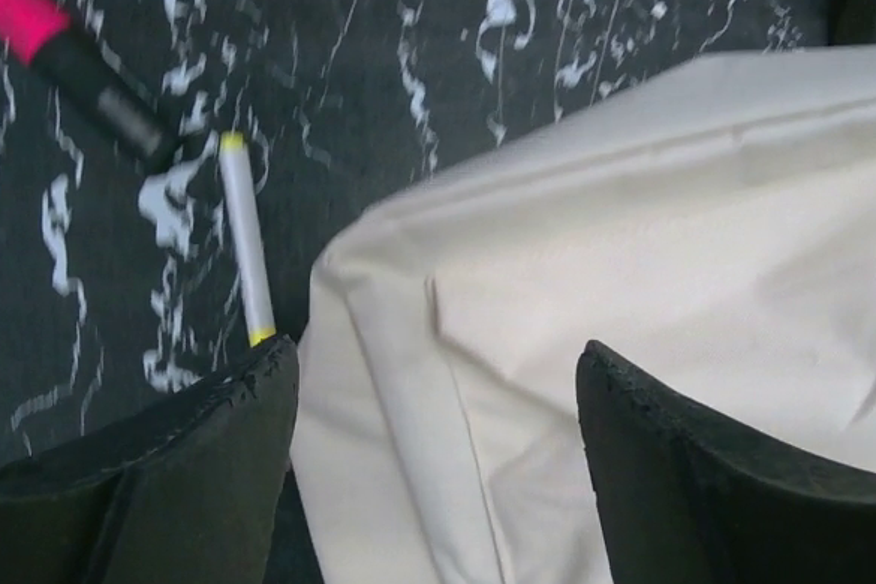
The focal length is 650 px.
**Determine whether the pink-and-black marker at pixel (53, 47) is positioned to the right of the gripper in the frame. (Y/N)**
N

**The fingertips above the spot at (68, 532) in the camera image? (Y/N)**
Y.

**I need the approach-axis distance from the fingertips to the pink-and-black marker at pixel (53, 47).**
About 7.2 in along the axis.

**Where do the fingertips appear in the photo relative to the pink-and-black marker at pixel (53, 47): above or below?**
The fingertips appear below the pink-and-black marker at pixel (53, 47) in the photo.

